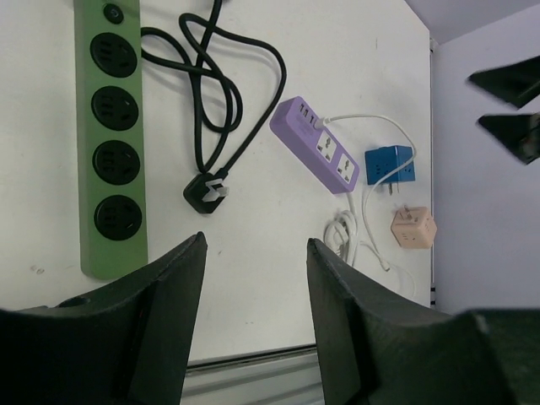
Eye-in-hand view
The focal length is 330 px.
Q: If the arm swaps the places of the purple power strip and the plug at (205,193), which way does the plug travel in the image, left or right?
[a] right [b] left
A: [a] right
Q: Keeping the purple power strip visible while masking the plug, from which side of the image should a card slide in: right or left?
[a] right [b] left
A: [b] left
